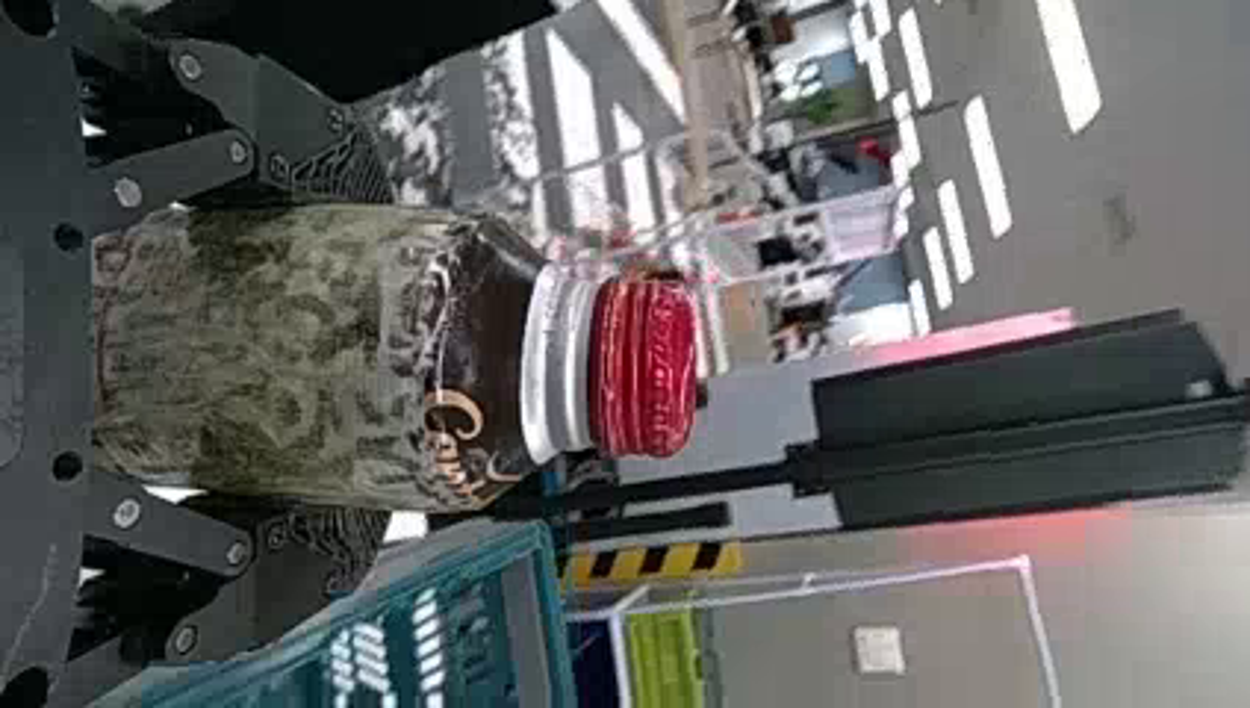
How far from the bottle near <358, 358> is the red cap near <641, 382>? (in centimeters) 5 cm.
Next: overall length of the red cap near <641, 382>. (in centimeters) 4 cm.
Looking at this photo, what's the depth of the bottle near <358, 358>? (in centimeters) 12 cm.
